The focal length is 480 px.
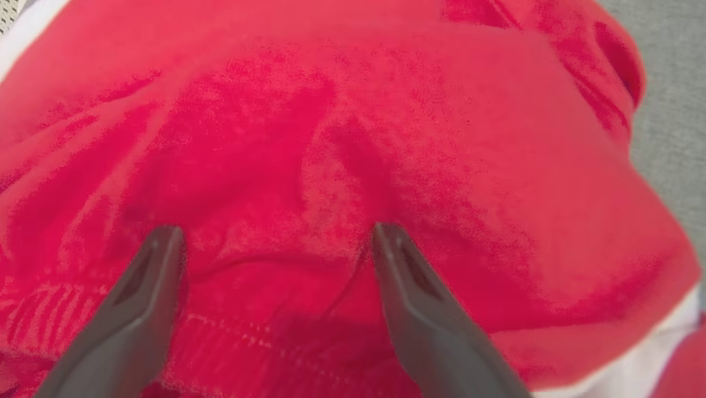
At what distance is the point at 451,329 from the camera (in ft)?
0.256

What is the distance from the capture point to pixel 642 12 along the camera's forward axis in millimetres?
234

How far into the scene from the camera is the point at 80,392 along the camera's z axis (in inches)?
2.44

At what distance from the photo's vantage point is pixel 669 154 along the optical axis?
0.207 m

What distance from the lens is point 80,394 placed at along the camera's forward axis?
6.2 cm

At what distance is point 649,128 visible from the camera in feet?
0.691
